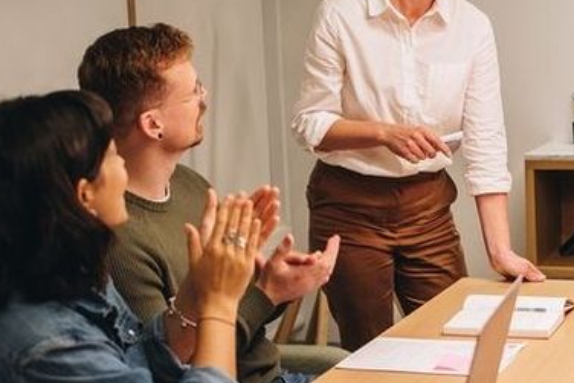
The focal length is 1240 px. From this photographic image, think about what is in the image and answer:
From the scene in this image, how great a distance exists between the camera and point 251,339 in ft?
8.22

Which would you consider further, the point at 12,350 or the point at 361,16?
the point at 361,16

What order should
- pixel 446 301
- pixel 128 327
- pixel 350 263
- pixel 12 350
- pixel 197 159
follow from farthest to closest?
pixel 197 159, pixel 350 263, pixel 446 301, pixel 128 327, pixel 12 350

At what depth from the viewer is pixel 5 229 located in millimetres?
1714

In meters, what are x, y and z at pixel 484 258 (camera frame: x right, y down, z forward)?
(0.80, 0.27, 5.00)

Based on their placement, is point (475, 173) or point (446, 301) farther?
point (475, 173)

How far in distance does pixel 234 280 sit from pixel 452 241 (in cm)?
161

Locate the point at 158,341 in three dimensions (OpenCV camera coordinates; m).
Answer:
(-0.22, 0.26, 2.17)

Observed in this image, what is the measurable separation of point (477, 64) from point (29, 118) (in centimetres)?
191

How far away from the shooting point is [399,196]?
3378 millimetres

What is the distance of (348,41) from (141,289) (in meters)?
1.29

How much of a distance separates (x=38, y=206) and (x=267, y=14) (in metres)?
3.46

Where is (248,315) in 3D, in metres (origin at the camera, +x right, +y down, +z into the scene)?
(-0.08, 0.24, 2.42)

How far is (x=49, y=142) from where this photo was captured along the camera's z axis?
174 cm

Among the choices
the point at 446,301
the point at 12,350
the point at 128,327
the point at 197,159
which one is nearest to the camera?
the point at 12,350

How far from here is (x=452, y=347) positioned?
243cm

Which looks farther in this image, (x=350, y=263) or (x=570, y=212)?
(x=570, y=212)

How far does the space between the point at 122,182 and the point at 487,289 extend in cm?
128

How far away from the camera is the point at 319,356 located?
110 inches

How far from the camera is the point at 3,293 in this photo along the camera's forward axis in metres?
1.72

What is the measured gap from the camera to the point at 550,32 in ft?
15.6

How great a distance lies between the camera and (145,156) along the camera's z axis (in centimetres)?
250

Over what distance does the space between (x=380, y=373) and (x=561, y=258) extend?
7.70 ft
